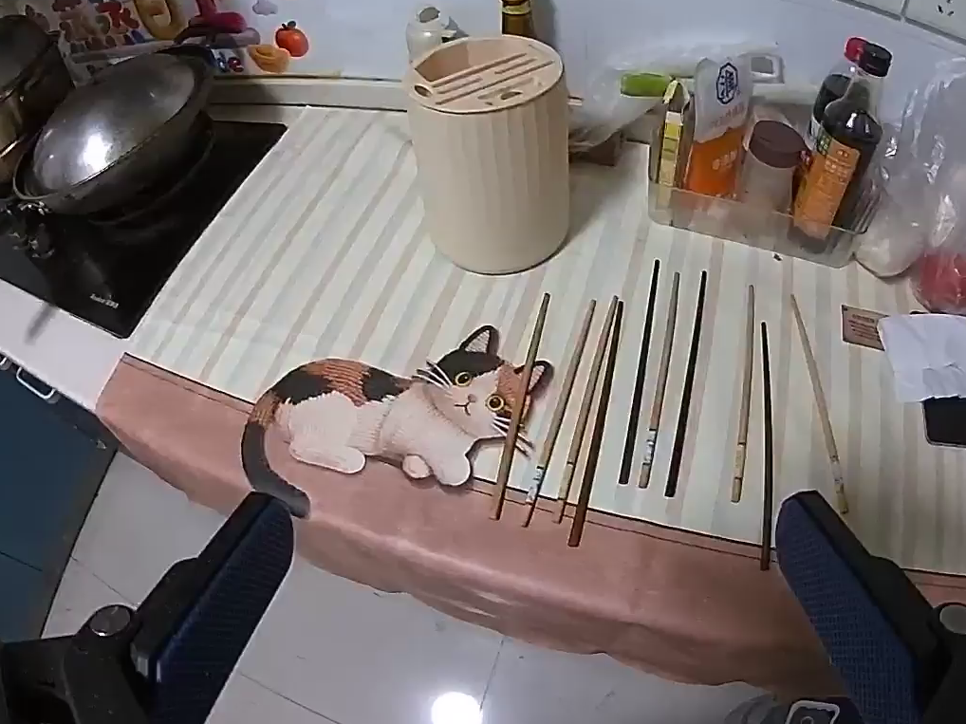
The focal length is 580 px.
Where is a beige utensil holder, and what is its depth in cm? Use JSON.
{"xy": [489, 110], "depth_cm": 44.2}
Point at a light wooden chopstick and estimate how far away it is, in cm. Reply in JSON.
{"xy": [815, 380], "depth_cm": 51.4}
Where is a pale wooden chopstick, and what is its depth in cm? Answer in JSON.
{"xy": [520, 406], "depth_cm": 51.3}
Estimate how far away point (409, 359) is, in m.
0.551
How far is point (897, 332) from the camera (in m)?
0.527
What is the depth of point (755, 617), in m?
0.397
